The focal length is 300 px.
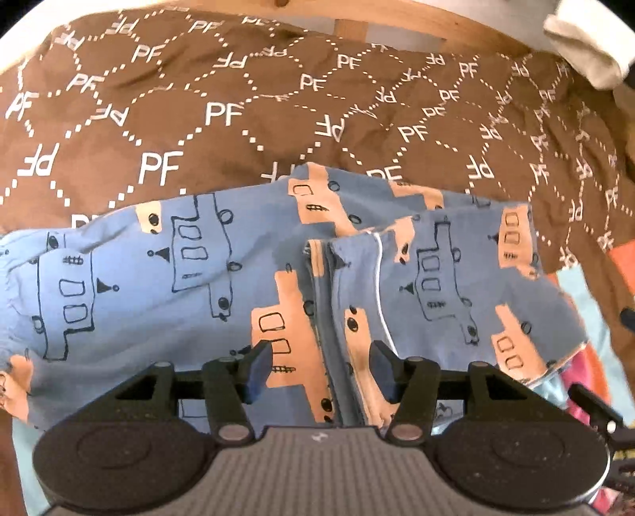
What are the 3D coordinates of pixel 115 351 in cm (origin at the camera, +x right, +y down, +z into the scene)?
(-11.7, 4.4, 13.3)

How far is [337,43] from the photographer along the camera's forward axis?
1.008ft

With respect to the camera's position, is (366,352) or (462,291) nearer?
(366,352)

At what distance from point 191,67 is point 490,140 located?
329 millimetres

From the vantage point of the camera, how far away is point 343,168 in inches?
9.90

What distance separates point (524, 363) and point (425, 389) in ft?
0.513

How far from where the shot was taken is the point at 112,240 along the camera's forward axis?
14.0 cm

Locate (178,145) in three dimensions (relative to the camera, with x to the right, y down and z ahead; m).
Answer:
(-0.108, -0.099, 0.190)

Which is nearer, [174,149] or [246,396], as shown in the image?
[246,396]

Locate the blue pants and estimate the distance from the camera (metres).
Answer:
(199, 286), 0.173 metres

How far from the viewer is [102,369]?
4.87 inches

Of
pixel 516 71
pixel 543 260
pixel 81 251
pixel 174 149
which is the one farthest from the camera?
pixel 516 71

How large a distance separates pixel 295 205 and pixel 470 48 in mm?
460

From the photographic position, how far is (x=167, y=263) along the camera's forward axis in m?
0.155

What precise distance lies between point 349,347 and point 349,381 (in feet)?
0.068

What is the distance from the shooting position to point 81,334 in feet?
0.407

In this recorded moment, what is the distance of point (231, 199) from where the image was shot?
0.625 ft

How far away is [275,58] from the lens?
270mm
